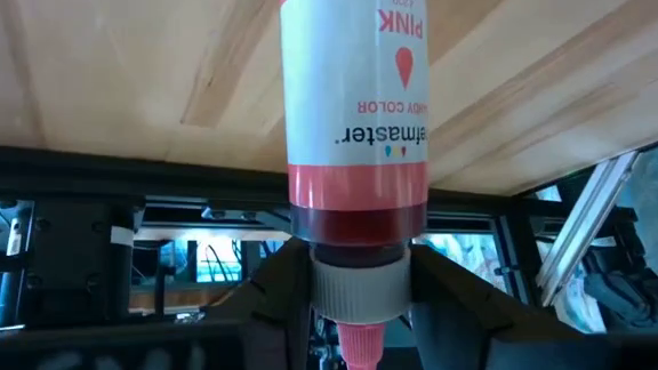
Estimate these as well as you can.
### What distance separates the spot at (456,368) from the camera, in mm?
76 mm

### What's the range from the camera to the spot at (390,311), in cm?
8.7 cm

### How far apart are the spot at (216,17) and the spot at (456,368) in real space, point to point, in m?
0.122 m

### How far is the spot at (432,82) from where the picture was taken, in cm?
17.2 cm

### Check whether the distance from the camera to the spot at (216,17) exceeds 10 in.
no

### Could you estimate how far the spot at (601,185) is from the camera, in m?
0.301 m

